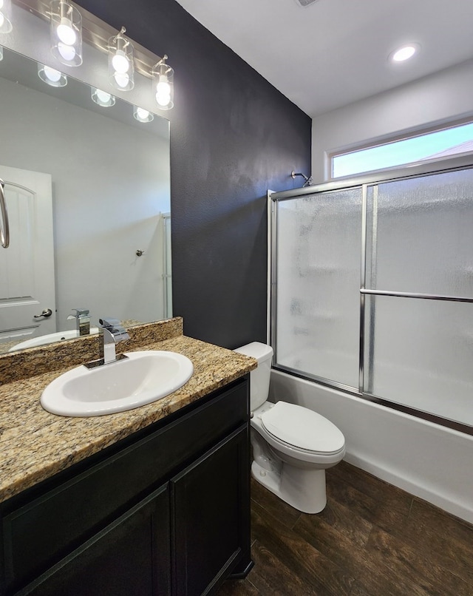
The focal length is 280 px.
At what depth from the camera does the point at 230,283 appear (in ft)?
6.07

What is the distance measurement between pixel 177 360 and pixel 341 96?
2.40 meters

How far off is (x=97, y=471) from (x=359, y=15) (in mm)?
2301

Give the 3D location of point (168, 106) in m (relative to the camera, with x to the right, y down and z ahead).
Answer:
(-0.34, -0.96, 1.39)

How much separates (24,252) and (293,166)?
206 centimetres

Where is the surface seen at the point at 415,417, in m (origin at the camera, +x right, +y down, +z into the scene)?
(1.03, 0.69, 1.59)

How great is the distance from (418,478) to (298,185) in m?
2.27

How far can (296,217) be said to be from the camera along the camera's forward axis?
2107mm

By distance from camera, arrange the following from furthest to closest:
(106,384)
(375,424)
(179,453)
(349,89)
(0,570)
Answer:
(349,89) > (375,424) > (106,384) > (179,453) > (0,570)

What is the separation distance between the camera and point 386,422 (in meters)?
1.69

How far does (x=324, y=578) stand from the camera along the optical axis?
3.79 feet

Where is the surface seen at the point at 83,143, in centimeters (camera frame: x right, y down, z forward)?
(-63, -64, 114)

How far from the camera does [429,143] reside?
2.10 metres

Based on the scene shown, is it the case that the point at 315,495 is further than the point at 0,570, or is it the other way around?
the point at 315,495

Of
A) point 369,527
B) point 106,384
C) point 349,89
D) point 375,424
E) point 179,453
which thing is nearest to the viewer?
point 179,453

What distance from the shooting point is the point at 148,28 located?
4.32ft

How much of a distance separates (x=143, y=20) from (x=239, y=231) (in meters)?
1.13

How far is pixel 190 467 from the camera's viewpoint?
0.85 meters

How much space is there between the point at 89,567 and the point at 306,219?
6.77ft

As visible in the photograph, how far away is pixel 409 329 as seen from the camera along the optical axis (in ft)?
5.73

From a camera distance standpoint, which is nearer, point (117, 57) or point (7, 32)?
point (7, 32)

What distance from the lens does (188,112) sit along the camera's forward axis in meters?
1.51

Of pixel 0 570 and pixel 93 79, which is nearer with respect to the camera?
pixel 0 570
